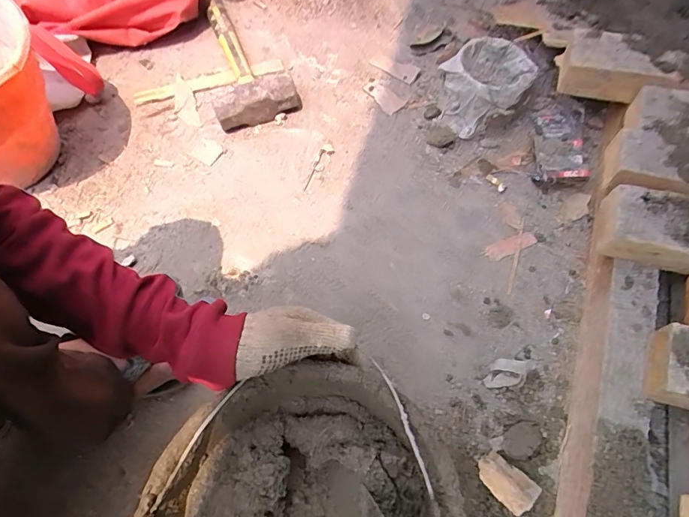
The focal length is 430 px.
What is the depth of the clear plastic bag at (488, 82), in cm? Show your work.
Opposite edges: (439, 120), (523, 49)
Physical size: about 16.3 cm
Size in the image = sqrt((523 - 439)^2 + (120 - 49)^2) = 110 px
Distance = focal length * physical size / size in the image = 430 * 16.3 / 110 = 63.7 cm
